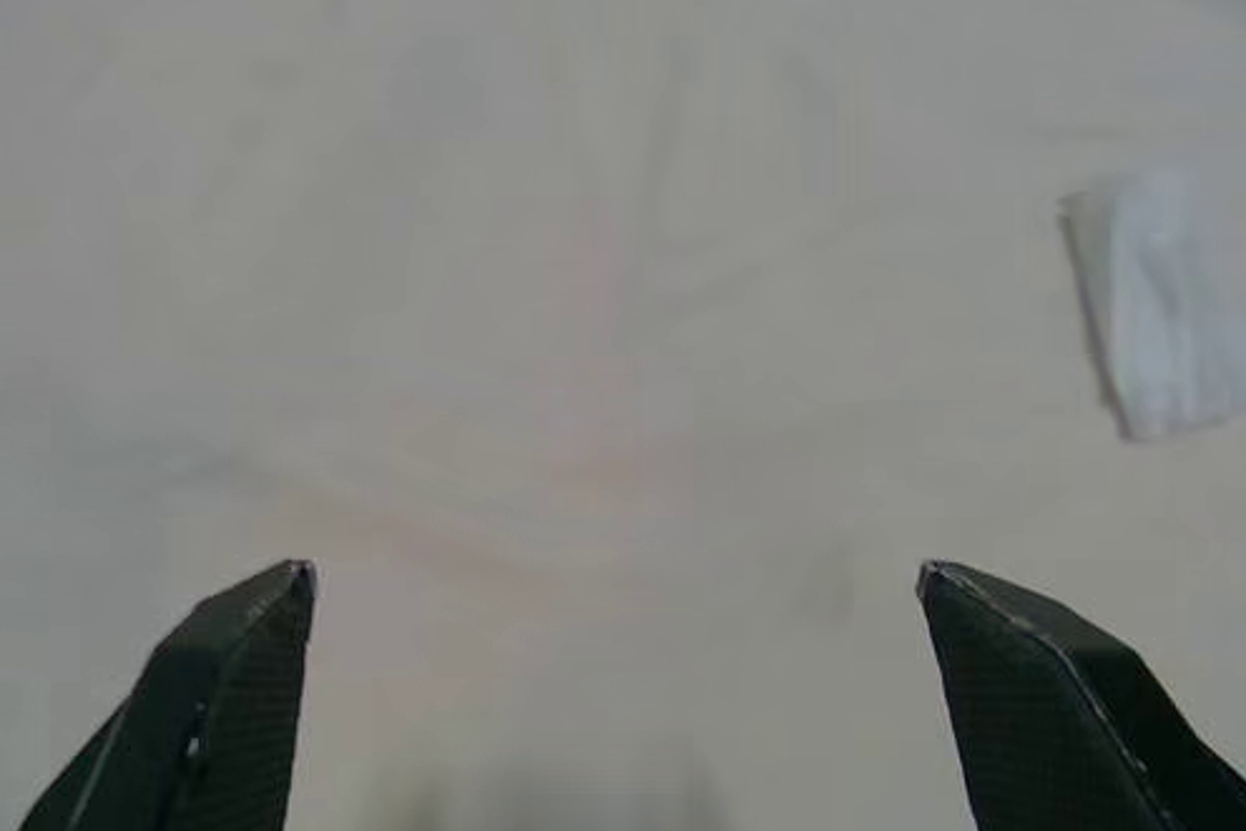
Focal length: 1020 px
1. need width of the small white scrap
50 millimeters
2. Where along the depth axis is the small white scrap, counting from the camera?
341 millimeters
